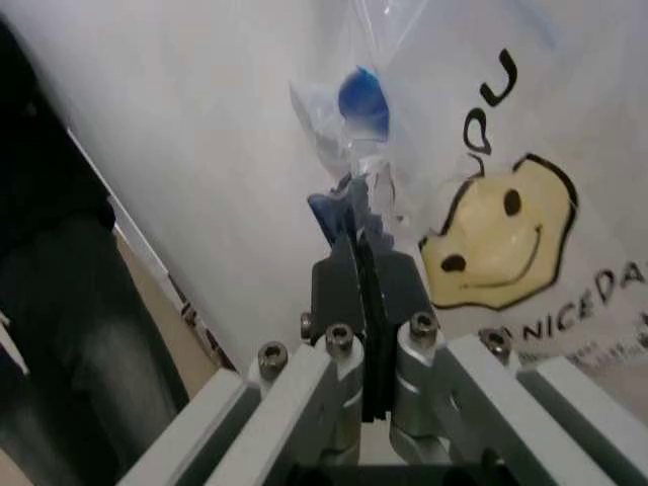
Query: The point at (131, 380) is how far from the camera? Give it in centimeters. A rough figure will do.
Result: 64 cm
Query: Which is nearer in depth, the point at (107, 356) or the point at (465, 38)?
Result: the point at (465, 38)
Query: Depth reading at the point at (231, 267)? Give it in centimeters. A rough figure will do.
Result: 68 cm
Query: Is it more than 200 cm from the camera to the point at (118, 233)? True or false?
Result: false
Query: Please report the distance between the lens and the point at (216, 232). Give it in centimeters. A rough figure will do.
Result: 65 cm
Query: For this image, determine the depth of the point at (220, 57). Give it in centimeters. A rough figure will do.
Result: 44 cm
